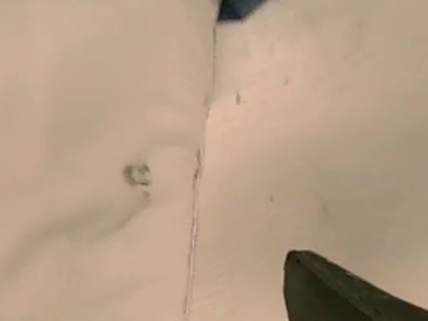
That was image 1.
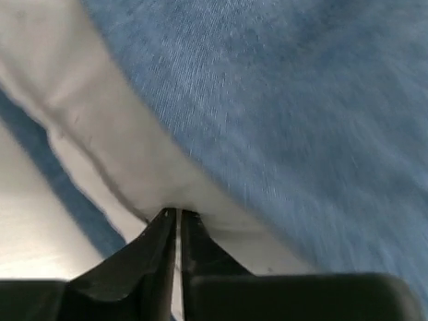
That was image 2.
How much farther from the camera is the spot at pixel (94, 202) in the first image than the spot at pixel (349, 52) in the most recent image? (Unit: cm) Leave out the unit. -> 18.9
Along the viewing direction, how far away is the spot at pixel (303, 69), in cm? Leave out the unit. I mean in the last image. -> 16.4
